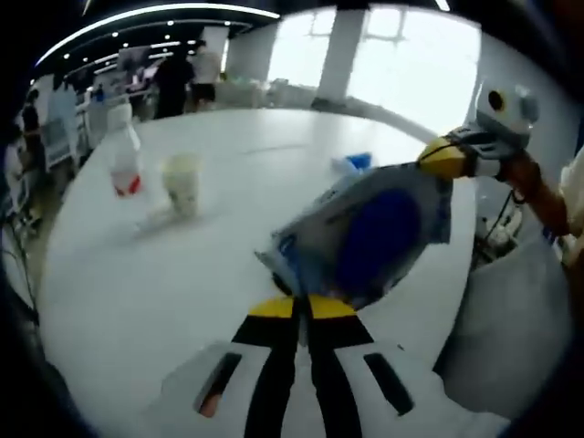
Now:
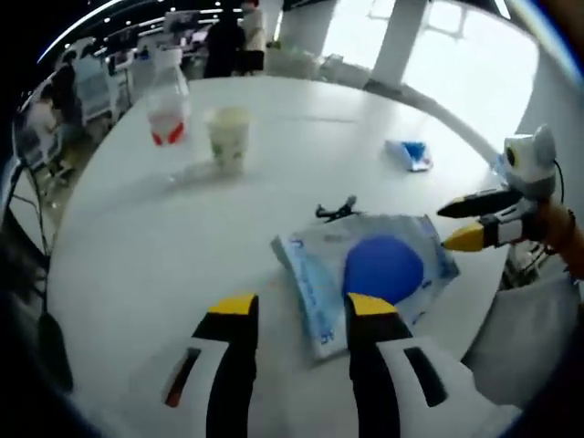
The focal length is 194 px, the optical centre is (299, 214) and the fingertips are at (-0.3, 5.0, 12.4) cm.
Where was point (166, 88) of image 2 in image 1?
[121, 144]
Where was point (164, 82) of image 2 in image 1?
[119, 138]
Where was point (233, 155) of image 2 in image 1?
[187, 199]
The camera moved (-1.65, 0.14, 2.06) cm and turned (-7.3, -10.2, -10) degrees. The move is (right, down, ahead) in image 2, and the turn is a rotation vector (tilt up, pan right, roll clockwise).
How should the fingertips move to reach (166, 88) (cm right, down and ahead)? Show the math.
Same point in image 1: (121, 144)
Lens distortion: too large to triangulate
Depth by eye ≈ 13.7 cm
Right of the camera ≈ -14.2 cm
Down from the camera ≈ -13.4 cm
Offset = (right, down, depth) - fingertips = (-14.2, -13.4, 13.7) - (-0.3, 5.0, 12.4) = (-13.9, -18.4, 1.3) cm
If I closed now, would that point be between the fingertips? no
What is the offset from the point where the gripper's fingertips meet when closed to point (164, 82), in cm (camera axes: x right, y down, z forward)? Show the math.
Same point in image 1: (119, 138)
Lens distortion: too large to triangulate
Depth by eye ≈ 13.2 cm
Right of the camera ≈ -14.4 cm
Down from the camera ≈ -14.0 cm
Offset = (right, down, depth) - fingertips = (-14.4, -14.0, 13.2) - (-0.3, 5.0, 12.4) = (-14.1, -19.0, 0.8) cm
If I closed now, would that point be between the fingertips? no
